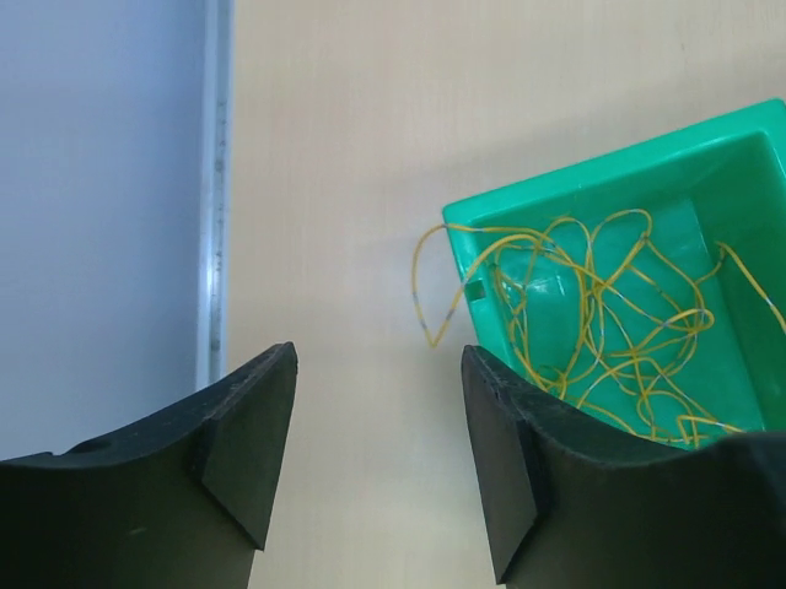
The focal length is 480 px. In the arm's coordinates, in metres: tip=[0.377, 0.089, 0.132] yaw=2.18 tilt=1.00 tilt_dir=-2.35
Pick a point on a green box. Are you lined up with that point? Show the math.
Green box: at (708, 180)
Spot straight below the gripper: (446, 348)
Error right in the picture ≈ 0.120 m
Error up in the picture ≈ 0.070 m
Picture right, in the arm's axes = (cos(yaw), sin(yaw)) = (cos(2.18), sin(2.18)) = (-0.572, 0.820)
Picture up, in the arm's axes = (-sin(yaw), cos(yaw)) = (-0.820, -0.572)
Move = error right × picture right + error up × picture up = 0.120 × (-0.572, 0.820) + 0.070 × (-0.820, -0.572) = (-0.126, 0.058) m
Target = tip + move = (0.377, 0.089) + (-0.126, 0.058) = (0.251, 0.147) m
Distance to move = √((-0.126)² + 0.058²) = 0.139 m
Lined up (within 0.02 m)? 0.139 ≥ 0.02, so no
